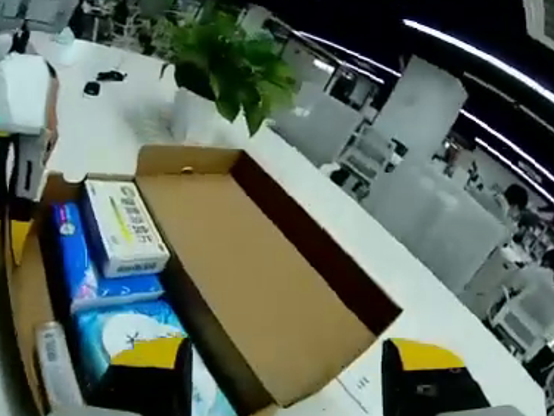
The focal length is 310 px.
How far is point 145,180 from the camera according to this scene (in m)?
0.344

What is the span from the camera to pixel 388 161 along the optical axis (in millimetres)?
3034

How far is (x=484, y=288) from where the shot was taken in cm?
230.9

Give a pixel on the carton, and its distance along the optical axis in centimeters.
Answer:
(125, 226), 27.3 centimeters

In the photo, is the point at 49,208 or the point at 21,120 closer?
the point at 21,120

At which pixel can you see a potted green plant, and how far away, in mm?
(230, 65), 637 mm

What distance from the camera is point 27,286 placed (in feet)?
0.764

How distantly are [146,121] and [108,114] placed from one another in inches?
4.34

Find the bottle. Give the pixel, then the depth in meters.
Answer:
[53, 359], 0.176 meters

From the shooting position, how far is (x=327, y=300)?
1.025 feet

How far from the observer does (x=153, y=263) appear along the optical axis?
26.8 centimetres

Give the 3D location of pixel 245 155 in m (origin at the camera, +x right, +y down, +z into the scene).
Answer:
(-0.045, -0.074, 0.434)

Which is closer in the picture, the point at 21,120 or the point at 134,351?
the point at 134,351

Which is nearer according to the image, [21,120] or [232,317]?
[21,120]

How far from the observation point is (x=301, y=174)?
1000 mm

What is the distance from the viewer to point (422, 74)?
4817 mm

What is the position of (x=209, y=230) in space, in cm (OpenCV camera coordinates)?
(-7.0, 2.4, 32.3)

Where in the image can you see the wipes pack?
[142, 337]

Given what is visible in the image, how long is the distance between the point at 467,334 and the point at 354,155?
8.974 ft

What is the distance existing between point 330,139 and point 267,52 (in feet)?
3.932

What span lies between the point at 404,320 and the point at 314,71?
5.214 meters
